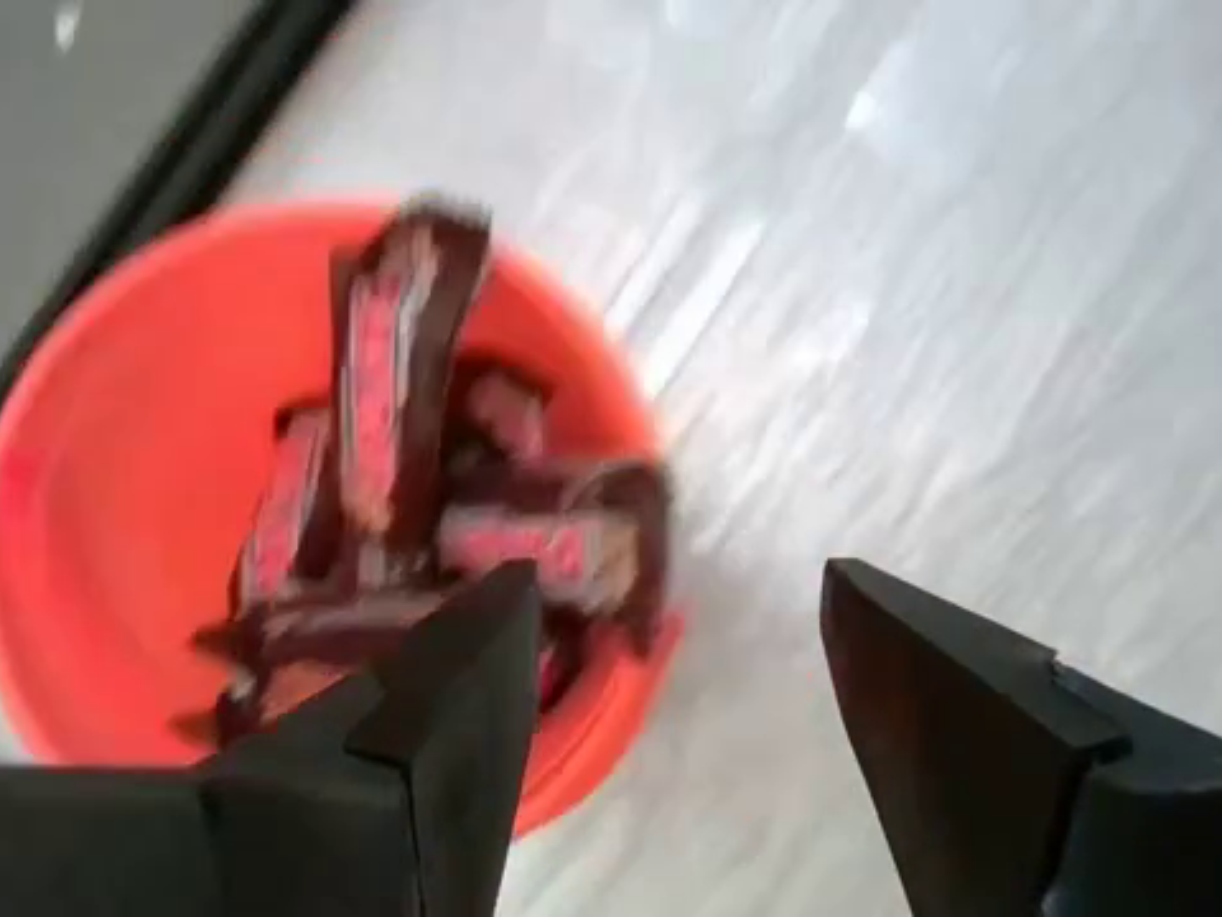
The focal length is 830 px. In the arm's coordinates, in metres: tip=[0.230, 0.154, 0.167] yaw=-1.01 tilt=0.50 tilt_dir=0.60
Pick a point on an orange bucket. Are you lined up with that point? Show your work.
Orange bucket: pixel (120, 459)
Where the gripper would land: (667, 604)
Gap right in the image ≈ -0.133 m
Gap up in the image ≈ 0.034 m
Image right, in the arm's axes = (cos(yaw), sin(yaw)) = (cos(-1.01), sin(-1.01)) = (0.532, -0.847)
Image up, in the arm's axes = (-sin(yaw), cos(yaw)) = (0.847, 0.532)
Move = gap right × image right + gap up × image up = -0.133 × (0.532, -0.847) + 0.034 × (0.847, 0.532) = (-0.042, 0.131) m
Goal = tip + move = (0.230, 0.154) + (-0.042, 0.131) = (0.188, 0.285) m
Distance to move = √((-0.042)² + 0.131²) = 0.138 m
Lined up (within 0.02 m)? 0.138 ≥ 0.02, so no
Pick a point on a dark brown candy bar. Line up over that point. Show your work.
Dark brown candy bar: pixel (408, 289)
Where the gripper would land: (667, 604)
Gap right in the image ≈ -0.056 m
Gap up in the image ≈ 0.067 m
Image right, in the arm's axes = (cos(yaw), sin(yaw)) = (cos(-1.01), sin(-1.01)) = (0.532, -0.847)
Image up, in the arm's axes = (-sin(yaw), cos(yaw)) = (0.847, 0.532)
Move = gap right × image right + gap up × image up = -0.056 × (0.532, -0.847) + 0.067 × (0.847, 0.532) = (0.027, 0.083) m
Goal = tip + move = (0.230, 0.154) + (0.027, 0.083) = (0.257, 0.237) m
Distance to move = √(0.027² + 0.083²) = 0.087 m
Lined up before moving (within 0.02 m)? 0.087 ≥ 0.02, so no
